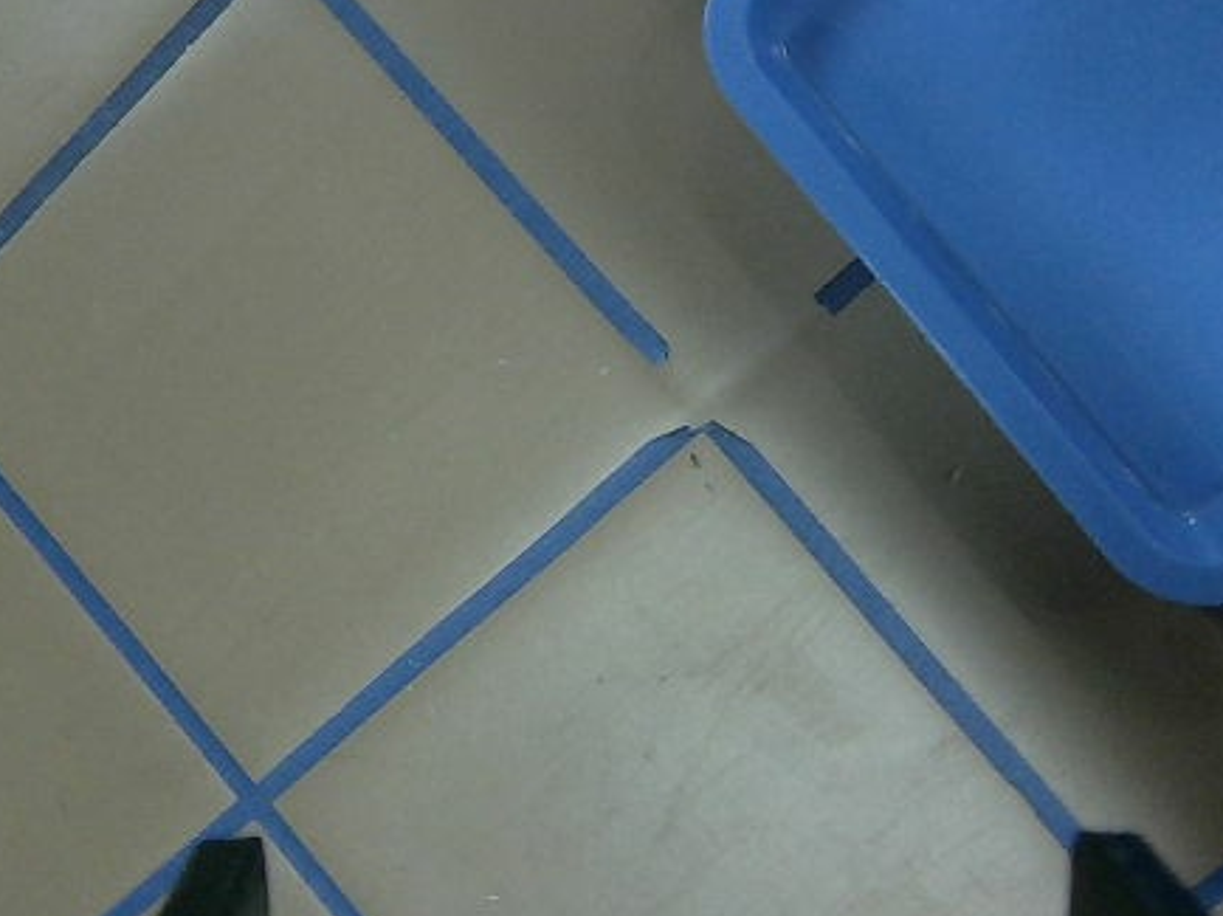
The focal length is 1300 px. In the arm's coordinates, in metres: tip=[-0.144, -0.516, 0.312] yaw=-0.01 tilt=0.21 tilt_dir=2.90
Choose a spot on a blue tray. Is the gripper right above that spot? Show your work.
Blue tray: at (1001, 35)
Going straight down, the gripper lands at: (790, 487)
Error right in the picture ≈ 0.072 m
Error up in the picture ≈ 0.159 m
Picture right, in the arm's axes = (cos(yaw), sin(yaw)) = (cos(-0.01), sin(-0.01)) = (1.000, -0.010)
Picture up, in the arm's axes = (-sin(yaw), cos(yaw)) = (0.010, 1.000)
Move = error right × picture right + error up × picture up = 0.072 × (1.000, -0.010) + 0.159 × (0.010, 1.000) = (0.074, 0.158) m
Goal = tip + move = (-0.144, -0.516) + (0.074, 0.158) = (-0.070, -0.358) m
Distance to move = √(0.074² + 0.158²) = 0.174 m
Lined up (within 0.02 m)? 0.174 ≥ 0.02, so no
